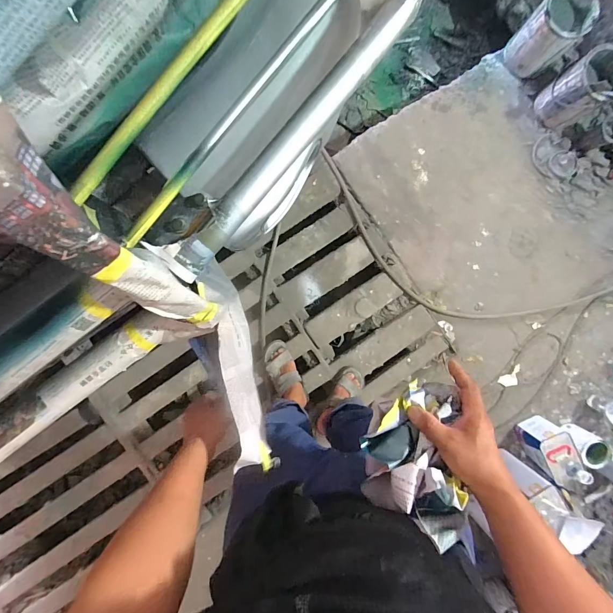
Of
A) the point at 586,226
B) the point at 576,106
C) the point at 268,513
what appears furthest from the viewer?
the point at 586,226

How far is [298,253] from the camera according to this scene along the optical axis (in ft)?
4.139

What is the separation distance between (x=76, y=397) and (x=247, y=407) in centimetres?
25.8

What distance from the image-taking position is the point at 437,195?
1.279 m

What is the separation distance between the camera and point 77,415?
1.221m

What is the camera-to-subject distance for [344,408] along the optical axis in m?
1.022

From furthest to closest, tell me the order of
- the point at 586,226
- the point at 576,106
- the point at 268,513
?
the point at 586,226 → the point at 576,106 → the point at 268,513

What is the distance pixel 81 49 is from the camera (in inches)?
11.24

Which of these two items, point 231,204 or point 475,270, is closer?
point 231,204

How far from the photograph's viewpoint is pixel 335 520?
0.358 metres

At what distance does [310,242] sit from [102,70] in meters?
0.975

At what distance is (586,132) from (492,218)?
48.3 centimetres

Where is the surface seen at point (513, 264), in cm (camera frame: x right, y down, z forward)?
(82.7, -16.7, 134.7)

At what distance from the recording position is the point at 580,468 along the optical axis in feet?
4.051

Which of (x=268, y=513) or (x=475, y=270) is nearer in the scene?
(x=268, y=513)

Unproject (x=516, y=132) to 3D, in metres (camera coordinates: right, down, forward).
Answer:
(0.807, -0.668, 1.300)

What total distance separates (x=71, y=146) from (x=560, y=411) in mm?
1804

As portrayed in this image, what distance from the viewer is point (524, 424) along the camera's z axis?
1358 millimetres

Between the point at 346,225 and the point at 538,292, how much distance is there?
83.5 cm

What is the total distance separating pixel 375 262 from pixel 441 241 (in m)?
0.271

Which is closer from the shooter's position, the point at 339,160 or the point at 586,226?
the point at 339,160

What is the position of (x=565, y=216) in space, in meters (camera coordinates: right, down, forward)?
(1.049, -0.365, 1.371)

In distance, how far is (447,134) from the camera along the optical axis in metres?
1.271
